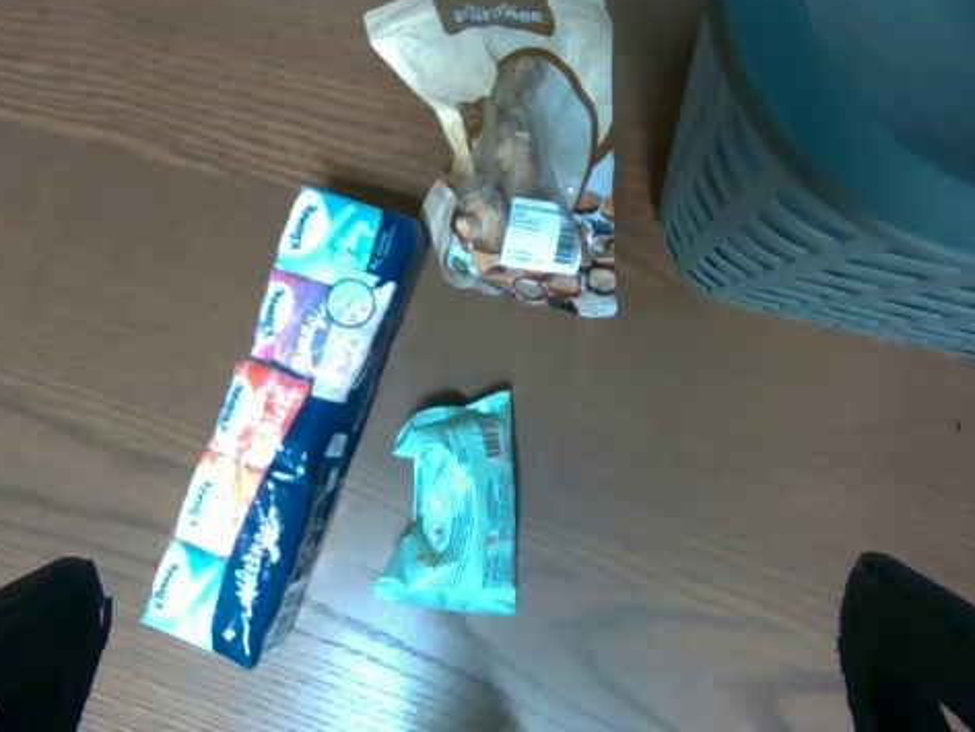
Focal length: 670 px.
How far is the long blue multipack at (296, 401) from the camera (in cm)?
37.0
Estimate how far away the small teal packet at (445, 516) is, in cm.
38.1
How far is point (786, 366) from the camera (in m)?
0.401
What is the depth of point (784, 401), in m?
0.399
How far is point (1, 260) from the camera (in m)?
0.461
